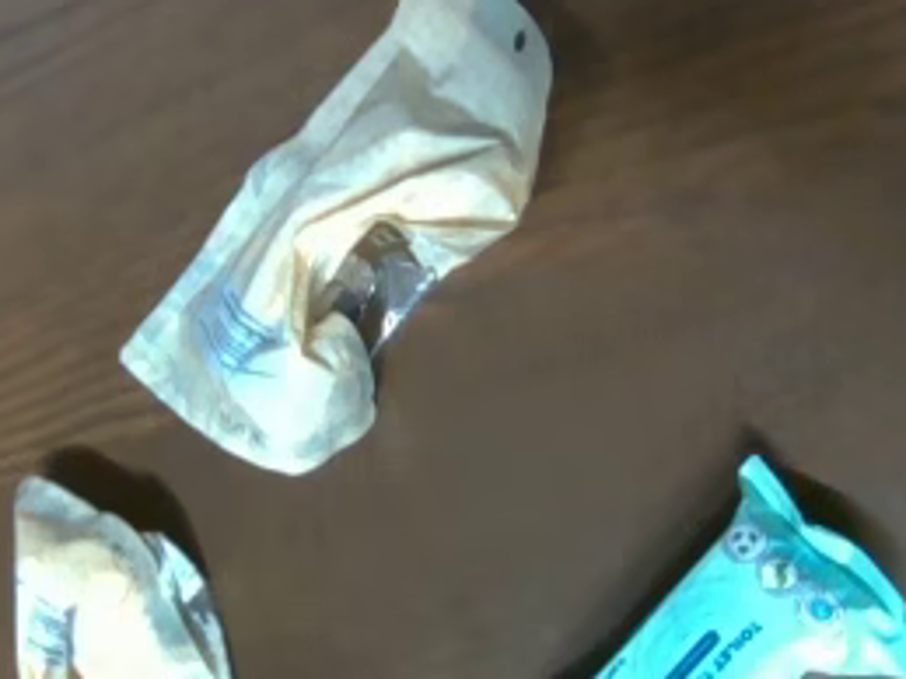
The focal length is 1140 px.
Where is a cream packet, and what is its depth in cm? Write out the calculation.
Location: (383, 197)
Edge pixels: (213, 435), (518, 4)
Apparent size = √((518 − 213)² + (435 − 4)²) = 528 px
Actual size ≈ 20.4 cm
Distance from the camera = focal length × actual size ÷ apparent size = 1140 × 20.4 ÷ 528 = 44.0 cm
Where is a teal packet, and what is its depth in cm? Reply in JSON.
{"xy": [788, 607], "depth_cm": 34.6}
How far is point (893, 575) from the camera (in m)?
0.375
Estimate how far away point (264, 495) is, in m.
0.488
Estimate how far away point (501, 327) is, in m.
0.447
